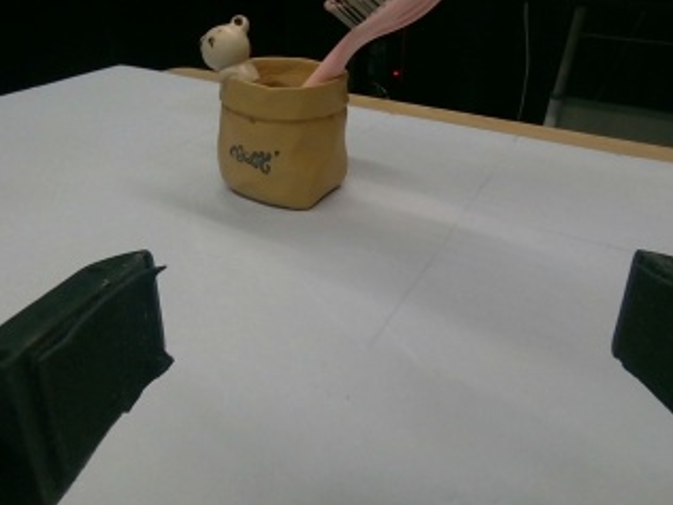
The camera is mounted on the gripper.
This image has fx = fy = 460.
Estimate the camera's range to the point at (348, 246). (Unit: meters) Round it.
0.26m
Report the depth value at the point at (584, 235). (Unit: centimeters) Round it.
27cm
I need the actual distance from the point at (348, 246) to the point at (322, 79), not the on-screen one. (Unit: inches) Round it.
4in
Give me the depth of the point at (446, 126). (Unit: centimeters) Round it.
42cm
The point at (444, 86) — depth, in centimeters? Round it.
176cm
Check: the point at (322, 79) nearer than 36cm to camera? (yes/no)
yes
